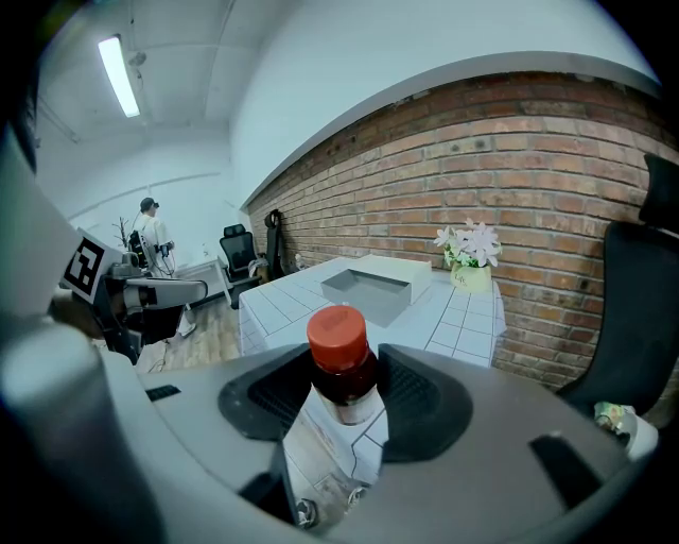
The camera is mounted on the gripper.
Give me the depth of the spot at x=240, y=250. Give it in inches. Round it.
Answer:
88 inches
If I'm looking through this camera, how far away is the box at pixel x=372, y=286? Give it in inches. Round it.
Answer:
20 inches
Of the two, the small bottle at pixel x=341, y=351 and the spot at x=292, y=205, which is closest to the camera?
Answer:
the small bottle at pixel x=341, y=351
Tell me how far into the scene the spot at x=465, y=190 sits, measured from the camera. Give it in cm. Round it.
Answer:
42 centimetres
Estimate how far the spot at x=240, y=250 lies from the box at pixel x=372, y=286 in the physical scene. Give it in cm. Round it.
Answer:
245 centimetres
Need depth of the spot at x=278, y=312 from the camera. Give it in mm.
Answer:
452 millimetres
